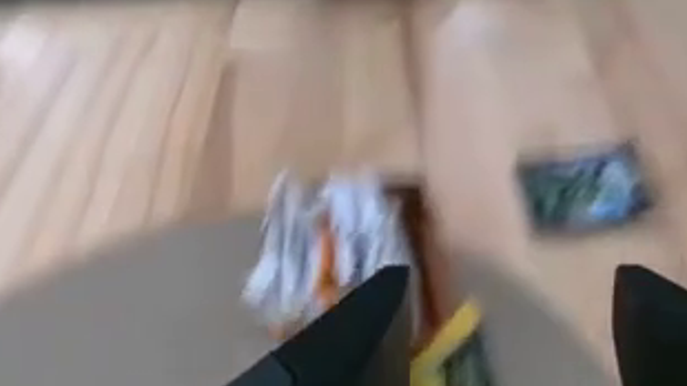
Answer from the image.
Operator: Estimate how far from the lens pixel 58,380 is.
Robot: 36.1 cm
Operator: Say how far pixel 94,282 is from pixel 58,380.
Robot: 5.9 cm
Operator: Does pixel 109,123 sit beyond the 20 cm mark from the camera?
Robot: Yes
